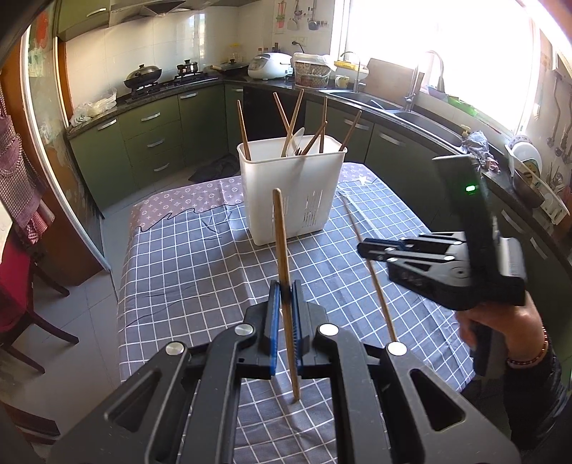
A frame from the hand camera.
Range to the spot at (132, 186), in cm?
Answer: 142.2cm, roughly.
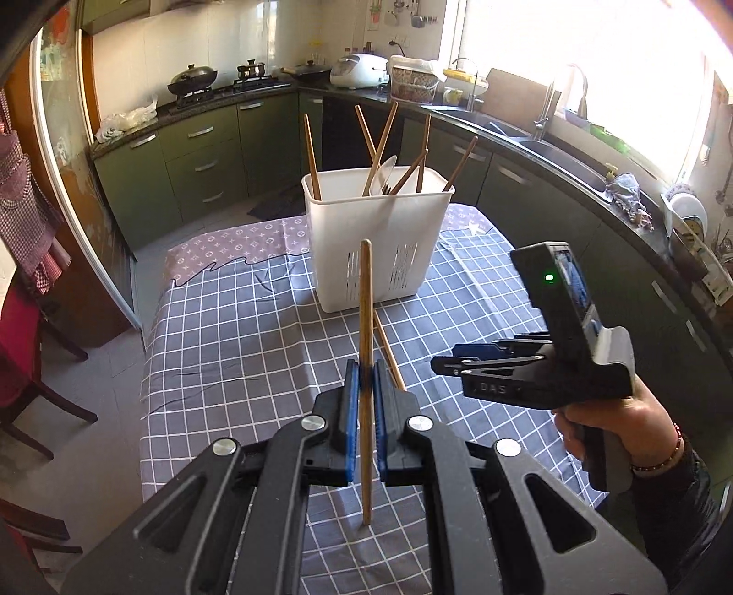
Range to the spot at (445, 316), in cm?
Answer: 35.5cm, roughly.
